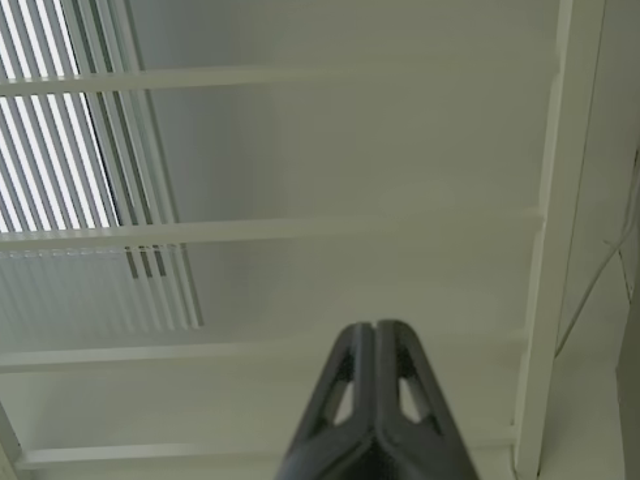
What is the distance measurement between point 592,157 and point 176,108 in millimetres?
625

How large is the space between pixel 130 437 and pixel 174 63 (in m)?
0.602

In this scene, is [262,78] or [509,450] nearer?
[262,78]

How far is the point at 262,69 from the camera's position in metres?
0.733

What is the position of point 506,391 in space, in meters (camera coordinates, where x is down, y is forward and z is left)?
(0.250, 1.014, -0.307)

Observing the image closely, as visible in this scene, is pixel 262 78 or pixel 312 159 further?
pixel 312 159

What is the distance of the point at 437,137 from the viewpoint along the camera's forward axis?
98.0 cm

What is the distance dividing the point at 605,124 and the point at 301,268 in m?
0.527

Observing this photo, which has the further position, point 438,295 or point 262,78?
point 438,295

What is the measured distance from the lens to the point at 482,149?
3.230 ft

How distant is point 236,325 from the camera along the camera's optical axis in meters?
1.140

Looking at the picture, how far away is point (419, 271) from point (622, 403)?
15.54 inches

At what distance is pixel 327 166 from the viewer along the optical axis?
3.312 ft

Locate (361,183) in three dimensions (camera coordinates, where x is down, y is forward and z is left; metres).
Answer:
(-0.088, 1.020, -0.068)

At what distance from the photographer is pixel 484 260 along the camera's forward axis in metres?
1.068

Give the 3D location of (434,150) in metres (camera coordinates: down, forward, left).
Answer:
(-0.137, 0.991, -0.179)

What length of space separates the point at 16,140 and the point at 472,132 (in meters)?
0.638

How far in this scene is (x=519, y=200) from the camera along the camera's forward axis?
1.014 m

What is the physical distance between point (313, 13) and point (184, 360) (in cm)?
52.3

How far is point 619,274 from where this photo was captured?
3.338 ft

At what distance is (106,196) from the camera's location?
2.965 feet
